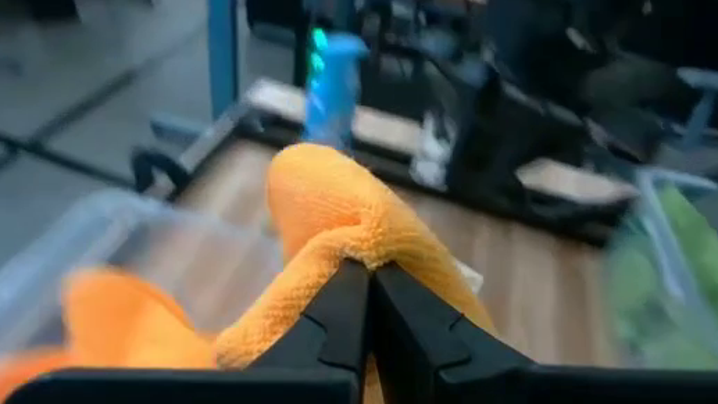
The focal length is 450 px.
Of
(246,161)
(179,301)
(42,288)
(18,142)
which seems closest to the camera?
(42,288)

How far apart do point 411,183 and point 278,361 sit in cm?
63.0

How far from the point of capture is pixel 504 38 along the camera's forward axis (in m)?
0.300

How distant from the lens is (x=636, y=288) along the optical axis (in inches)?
20.54

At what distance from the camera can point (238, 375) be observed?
0.114ft

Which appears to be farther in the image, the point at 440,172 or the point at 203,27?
the point at 203,27

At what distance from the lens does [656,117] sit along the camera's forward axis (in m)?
0.273

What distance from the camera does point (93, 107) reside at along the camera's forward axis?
7.092 feet

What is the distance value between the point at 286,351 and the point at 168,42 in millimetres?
3142

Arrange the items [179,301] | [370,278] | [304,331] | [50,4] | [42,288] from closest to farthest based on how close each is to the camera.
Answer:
[304,331]
[370,278]
[42,288]
[179,301]
[50,4]

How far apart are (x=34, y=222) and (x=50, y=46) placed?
4.951ft

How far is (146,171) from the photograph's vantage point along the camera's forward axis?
2.005 ft

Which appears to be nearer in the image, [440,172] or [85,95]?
[440,172]

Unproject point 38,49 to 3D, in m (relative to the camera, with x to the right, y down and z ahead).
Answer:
(-1.863, -0.888, 2.478)

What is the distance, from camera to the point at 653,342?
0.477m

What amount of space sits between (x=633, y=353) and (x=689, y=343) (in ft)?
0.296

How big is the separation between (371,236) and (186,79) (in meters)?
2.660

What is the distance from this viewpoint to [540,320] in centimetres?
54.7

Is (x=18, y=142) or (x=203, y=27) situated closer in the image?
(x=18, y=142)

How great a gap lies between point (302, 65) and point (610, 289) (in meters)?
1.982

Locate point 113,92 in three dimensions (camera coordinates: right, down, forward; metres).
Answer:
(-1.294, -0.577, 2.280)

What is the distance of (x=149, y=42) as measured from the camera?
2.739 m

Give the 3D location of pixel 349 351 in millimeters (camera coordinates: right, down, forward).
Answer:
(-1, 21, 63)
